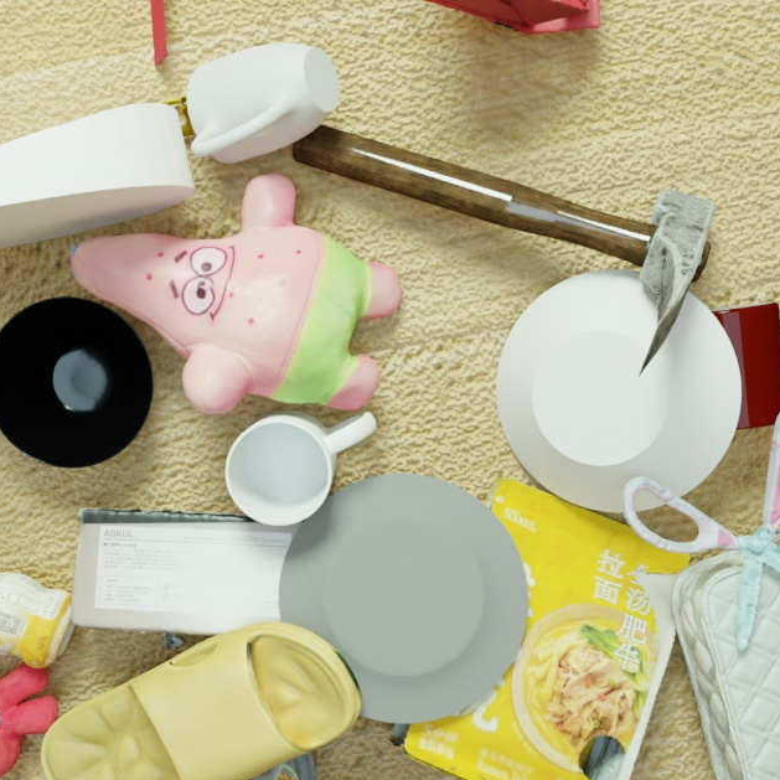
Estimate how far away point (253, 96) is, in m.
0.741
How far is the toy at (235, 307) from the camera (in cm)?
80.6
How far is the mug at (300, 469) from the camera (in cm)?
82.3
